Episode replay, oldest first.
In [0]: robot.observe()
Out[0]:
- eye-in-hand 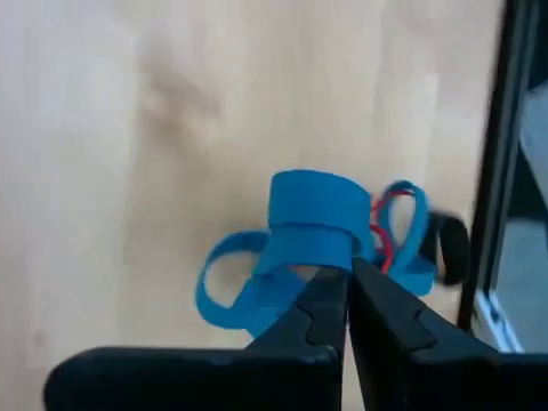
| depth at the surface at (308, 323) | 2.5 in |
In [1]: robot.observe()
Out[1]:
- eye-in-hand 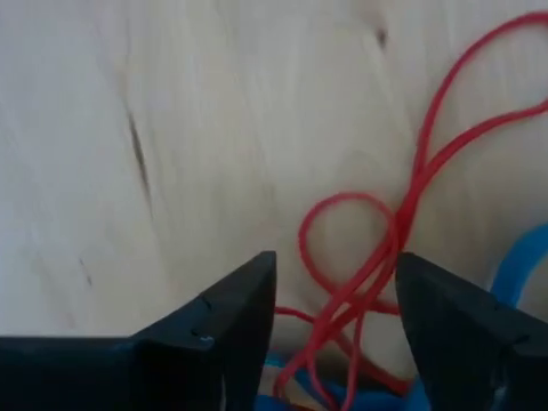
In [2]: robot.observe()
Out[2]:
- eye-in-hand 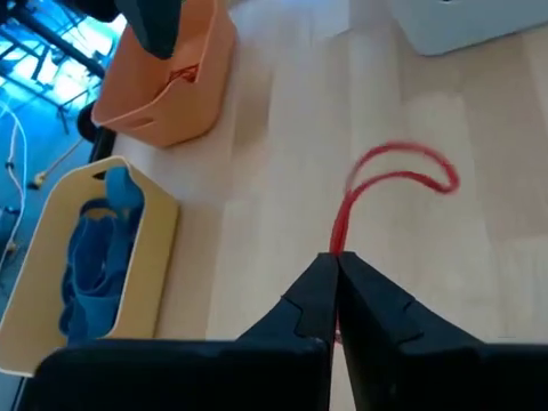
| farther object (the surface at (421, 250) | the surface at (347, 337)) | The surface at (421, 250) |
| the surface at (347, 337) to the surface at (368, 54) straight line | 12.8 in |
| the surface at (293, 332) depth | 2.4 in |
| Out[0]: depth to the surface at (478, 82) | 10.2 in |
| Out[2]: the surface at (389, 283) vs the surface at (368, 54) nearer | The surface at (389, 283) |
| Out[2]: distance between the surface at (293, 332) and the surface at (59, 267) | 17.1 in |
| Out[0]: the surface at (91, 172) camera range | 8.2 in |
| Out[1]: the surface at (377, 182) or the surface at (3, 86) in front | The surface at (377, 182) |
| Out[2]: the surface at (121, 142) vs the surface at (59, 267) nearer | The surface at (59, 267) |
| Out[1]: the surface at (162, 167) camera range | 5.2 in |
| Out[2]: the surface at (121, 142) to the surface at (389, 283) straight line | 21.6 in |
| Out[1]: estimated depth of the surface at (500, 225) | 4.3 in |
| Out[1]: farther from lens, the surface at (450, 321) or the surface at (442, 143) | The surface at (442, 143) |
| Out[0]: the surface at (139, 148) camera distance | 8.3 in |
